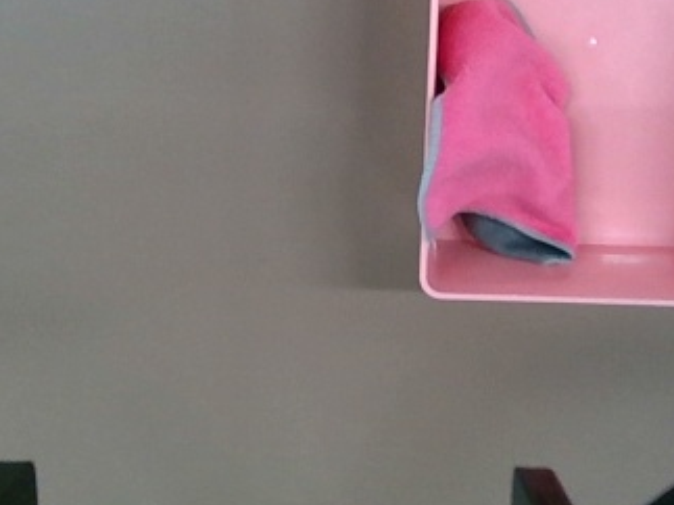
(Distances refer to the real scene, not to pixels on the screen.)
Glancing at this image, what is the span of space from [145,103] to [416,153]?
0.207m

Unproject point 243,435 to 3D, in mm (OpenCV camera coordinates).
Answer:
(-78, 150, 681)

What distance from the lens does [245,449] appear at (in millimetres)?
685

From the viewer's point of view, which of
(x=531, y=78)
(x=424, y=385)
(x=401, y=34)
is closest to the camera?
(x=531, y=78)

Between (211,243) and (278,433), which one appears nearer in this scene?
(211,243)

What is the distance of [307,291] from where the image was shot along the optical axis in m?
0.640

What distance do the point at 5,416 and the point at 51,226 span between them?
0.175 m

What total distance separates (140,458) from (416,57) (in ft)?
1.316

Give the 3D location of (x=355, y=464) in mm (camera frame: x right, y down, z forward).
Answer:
(15, 174, 684)

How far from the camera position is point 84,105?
0.603m

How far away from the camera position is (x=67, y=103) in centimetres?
60.3

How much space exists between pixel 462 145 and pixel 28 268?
0.361 meters

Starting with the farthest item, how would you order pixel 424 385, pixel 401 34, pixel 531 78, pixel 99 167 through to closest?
pixel 424 385 → pixel 99 167 → pixel 401 34 → pixel 531 78

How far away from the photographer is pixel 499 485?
2.244ft

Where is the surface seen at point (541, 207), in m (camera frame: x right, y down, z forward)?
(0.140, -0.032, 0.555)

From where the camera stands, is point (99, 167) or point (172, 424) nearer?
point (99, 167)

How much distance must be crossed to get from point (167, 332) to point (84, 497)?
174mm

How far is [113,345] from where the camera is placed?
2.171 ft

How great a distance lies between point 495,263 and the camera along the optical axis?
584mm

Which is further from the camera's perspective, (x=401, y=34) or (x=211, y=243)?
(x=211, y=243)

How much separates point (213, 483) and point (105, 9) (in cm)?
39.5

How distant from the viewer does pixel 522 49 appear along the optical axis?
0.526 meters

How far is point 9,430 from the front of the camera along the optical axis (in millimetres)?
690
